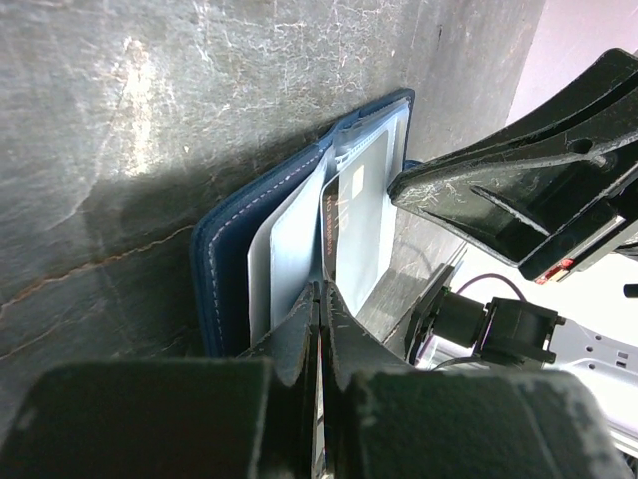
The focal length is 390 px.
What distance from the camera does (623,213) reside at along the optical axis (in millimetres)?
177

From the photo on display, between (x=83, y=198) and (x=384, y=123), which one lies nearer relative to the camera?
(x=83, y=198)

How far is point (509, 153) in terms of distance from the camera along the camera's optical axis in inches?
6.76

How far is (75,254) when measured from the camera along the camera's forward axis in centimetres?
7.4

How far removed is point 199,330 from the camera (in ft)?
0.374

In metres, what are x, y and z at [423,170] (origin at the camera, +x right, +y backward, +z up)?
(0.047, -0.176, 0.031)

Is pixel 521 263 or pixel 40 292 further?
pixel 521 263

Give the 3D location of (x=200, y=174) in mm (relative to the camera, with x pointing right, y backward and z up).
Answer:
(-28, -94, 16)

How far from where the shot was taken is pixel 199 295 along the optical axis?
0.095 m

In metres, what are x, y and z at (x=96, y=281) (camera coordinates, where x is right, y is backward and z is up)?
(-0.045, -0.080, -0.009)

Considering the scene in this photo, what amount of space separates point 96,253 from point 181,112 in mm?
34

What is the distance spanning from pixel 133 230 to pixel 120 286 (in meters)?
0.013

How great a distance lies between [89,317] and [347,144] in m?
0.093

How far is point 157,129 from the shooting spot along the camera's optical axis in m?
0.080

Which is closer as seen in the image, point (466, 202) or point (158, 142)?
point (158, 142)

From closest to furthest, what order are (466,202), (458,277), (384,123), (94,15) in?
(94,15), (384,123), (466,202), (458,277)

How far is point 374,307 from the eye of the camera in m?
0.284

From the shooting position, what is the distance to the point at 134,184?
80mm

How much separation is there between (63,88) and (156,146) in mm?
21

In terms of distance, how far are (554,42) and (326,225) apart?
0.704 metres

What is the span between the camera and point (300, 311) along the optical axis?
11.1 centimetres

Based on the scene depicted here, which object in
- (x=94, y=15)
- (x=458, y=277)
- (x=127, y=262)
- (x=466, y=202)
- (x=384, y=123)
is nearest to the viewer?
(x=94, y=15)

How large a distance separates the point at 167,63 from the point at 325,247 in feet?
0.256
